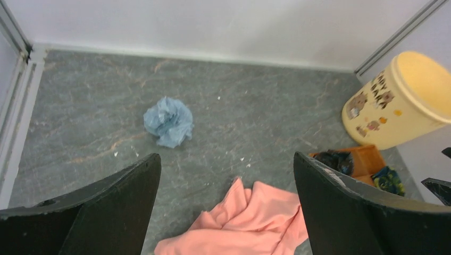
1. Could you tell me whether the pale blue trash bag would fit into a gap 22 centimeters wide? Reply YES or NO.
YES
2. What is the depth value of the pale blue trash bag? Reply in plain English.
About 54 centimeters.
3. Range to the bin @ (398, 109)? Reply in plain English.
Approximately 61 centimeters.
